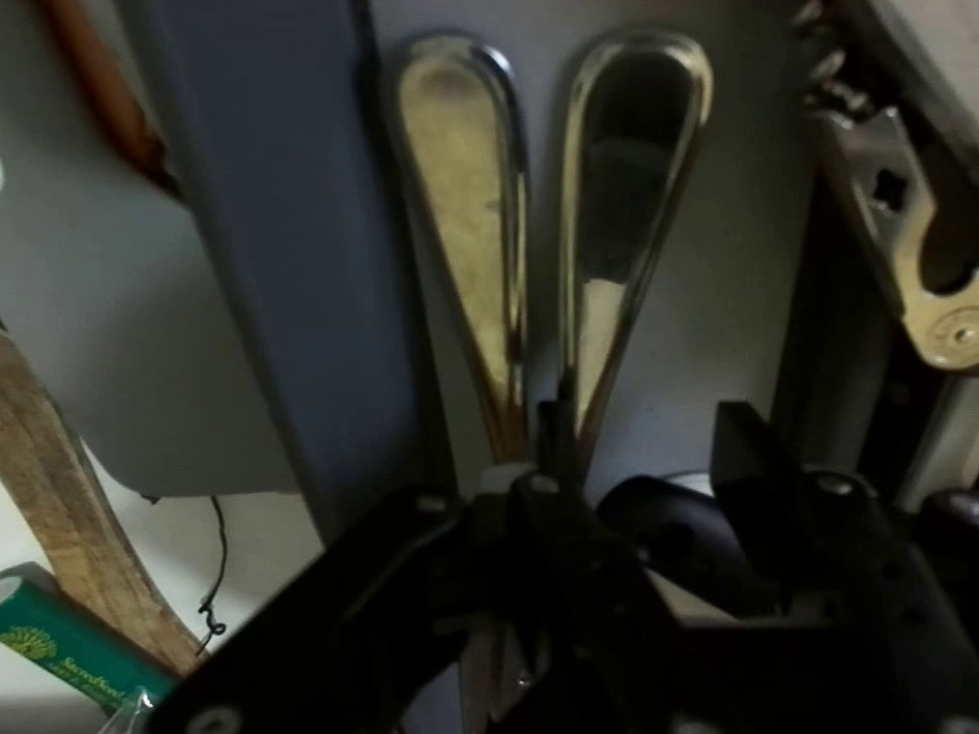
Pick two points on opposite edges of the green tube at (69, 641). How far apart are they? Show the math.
Physical size ≈ 2.1 cm
Opposite edges: (50, 672), (87, 614)
Size in pixels = √((87 − 50)² + (672 − 614)²) = 69 px
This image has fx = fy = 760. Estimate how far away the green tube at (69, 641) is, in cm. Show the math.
Depth = focal length × physical size / size in pixels = 760 × 2.1 / 69 = 23.1 cm
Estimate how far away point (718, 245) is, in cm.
16.0
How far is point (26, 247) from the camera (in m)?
0.149
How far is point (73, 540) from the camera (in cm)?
22.2
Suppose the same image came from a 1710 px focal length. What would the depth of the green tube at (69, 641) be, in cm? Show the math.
Depth = focal length × physical size / size in pixels = 1710 × 2.1 / 69 = 52.0 cm
